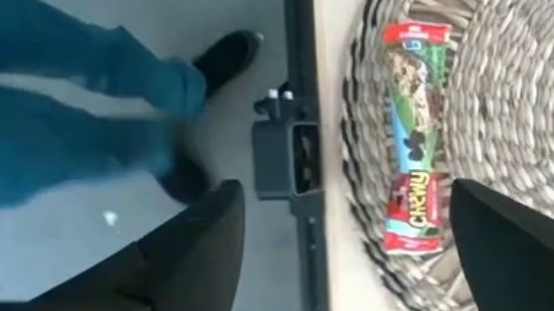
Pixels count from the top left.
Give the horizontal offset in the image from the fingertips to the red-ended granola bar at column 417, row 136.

Right: 1.9 inches

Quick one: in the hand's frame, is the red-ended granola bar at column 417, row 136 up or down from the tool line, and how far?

Down: 1.7 inches

